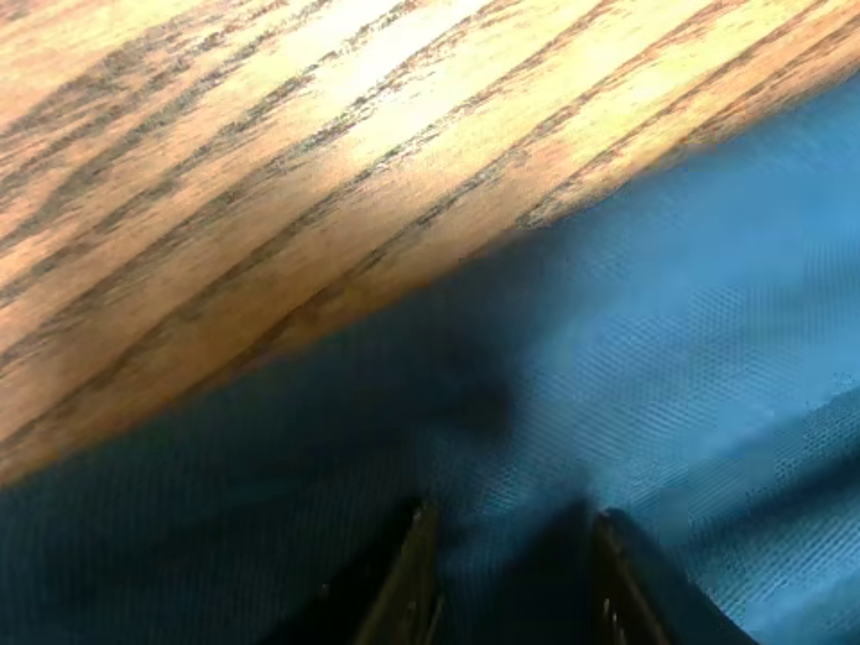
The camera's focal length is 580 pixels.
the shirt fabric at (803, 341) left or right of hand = right
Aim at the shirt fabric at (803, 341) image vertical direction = up
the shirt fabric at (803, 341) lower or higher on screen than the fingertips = higher
